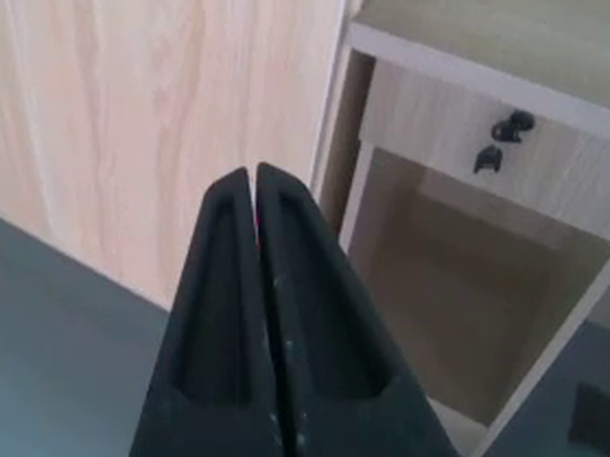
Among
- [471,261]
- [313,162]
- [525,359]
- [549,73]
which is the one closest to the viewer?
[549,73]

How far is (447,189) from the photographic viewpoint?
1.129 meters

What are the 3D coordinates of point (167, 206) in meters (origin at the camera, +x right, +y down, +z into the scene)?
(-0.166, -0.026, 0.846)

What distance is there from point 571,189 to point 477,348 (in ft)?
1.314

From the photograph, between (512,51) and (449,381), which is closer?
(512,51)

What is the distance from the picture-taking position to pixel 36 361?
2.975ft

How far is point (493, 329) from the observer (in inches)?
40.49

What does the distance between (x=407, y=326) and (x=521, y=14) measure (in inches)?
19.26

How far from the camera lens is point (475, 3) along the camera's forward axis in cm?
65.4

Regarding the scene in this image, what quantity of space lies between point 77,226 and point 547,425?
0.713 m

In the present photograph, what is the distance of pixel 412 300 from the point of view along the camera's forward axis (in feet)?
3.418

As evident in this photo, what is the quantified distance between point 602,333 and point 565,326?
43.8cm

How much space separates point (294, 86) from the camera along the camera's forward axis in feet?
2.203

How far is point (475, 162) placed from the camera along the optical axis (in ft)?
2.151

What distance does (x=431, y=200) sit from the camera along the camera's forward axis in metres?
1.158

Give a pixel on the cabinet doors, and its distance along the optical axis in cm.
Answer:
(136, 14), 68.2 cm

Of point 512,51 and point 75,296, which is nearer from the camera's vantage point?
point 512,51

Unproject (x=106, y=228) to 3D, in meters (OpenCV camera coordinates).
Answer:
(-0.265, 0.001, 0.926)
